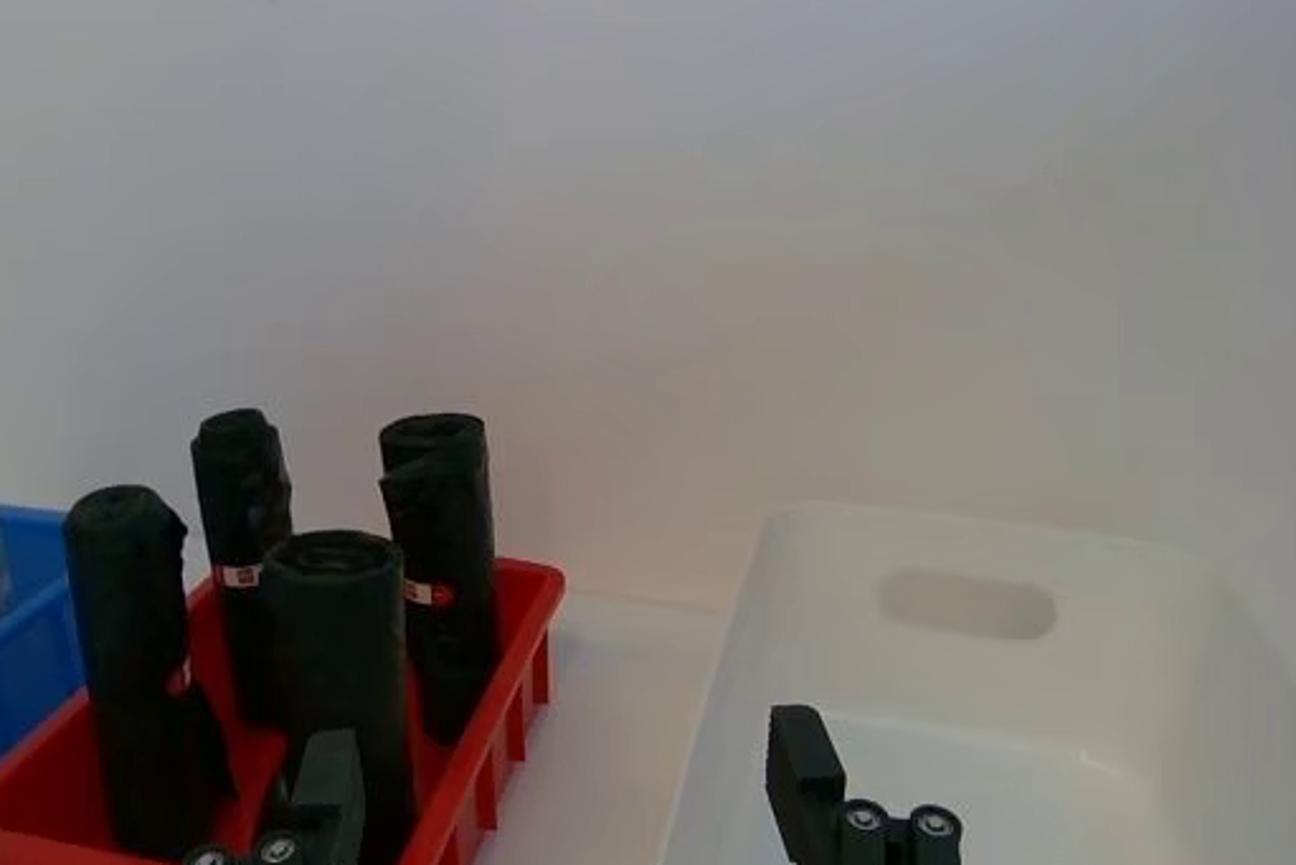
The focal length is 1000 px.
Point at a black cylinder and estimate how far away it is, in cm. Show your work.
Location: (333, 582)
Opposite edges: (287, 719), (406, 713)
Apparent size = √((406 - 287)² + (719 - 713)²) = 119 px
True size ≈ 4.1 cm
Depth = focal length · true size / apparent size = 1000 · 4.1 / 119 = 34.5 cm
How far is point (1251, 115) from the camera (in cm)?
43.5
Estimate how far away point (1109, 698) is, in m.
0.454
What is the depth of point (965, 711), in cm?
48.5
